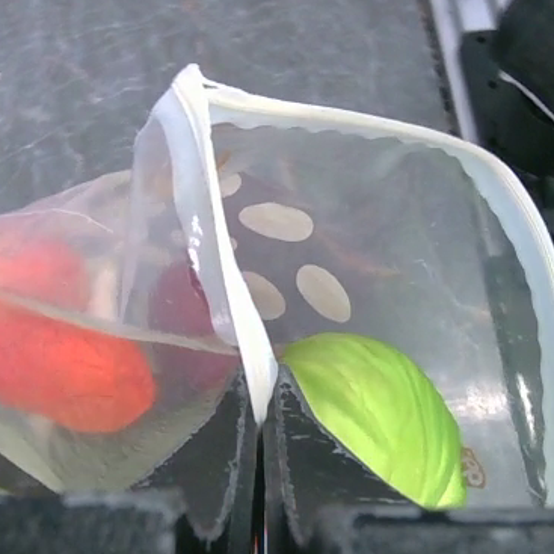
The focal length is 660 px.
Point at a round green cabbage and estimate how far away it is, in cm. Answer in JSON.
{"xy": [375, 399], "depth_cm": 21.7}
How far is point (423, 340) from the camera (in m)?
0.402
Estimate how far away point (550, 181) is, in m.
0.418
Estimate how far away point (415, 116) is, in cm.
45.8
